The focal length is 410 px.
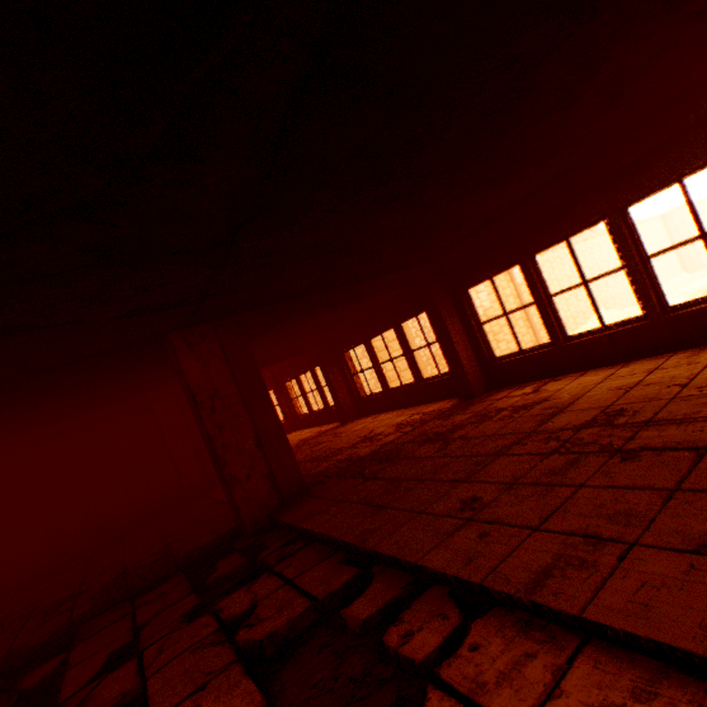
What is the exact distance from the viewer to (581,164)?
17.4ft

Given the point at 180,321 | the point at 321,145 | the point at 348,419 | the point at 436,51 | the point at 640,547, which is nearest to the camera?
the point at 640,547

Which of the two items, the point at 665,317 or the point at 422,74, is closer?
the point at 422,74

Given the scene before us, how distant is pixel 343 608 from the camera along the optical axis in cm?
258

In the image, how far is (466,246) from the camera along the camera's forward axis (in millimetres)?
7175

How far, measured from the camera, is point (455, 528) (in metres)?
2.84

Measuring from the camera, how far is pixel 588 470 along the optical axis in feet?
9.55

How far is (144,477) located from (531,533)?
887 centimetres

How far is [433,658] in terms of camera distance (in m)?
1.91

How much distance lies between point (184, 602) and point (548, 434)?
150 inches

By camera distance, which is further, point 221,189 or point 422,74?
point 221,189

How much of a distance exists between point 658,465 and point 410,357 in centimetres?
698

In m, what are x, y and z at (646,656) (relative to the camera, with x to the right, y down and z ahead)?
(1.08, 1.12, 1.47)

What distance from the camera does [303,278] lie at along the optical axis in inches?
207

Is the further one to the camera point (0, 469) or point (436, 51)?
point (0, 469)

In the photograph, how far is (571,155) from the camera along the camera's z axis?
187 inches

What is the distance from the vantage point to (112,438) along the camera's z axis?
348 inches

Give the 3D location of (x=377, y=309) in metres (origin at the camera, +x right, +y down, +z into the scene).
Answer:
(0.57, -1.04, 9.67)

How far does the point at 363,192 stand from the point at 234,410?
3309mm

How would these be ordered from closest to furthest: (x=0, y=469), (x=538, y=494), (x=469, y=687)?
(x=469, y=687), (x=538, y=494), (x=0, y=469)

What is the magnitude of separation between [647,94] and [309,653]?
17.7ft

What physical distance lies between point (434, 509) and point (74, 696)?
2.96m

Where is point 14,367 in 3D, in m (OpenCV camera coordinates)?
(-3.50, 0.15, 4.19)
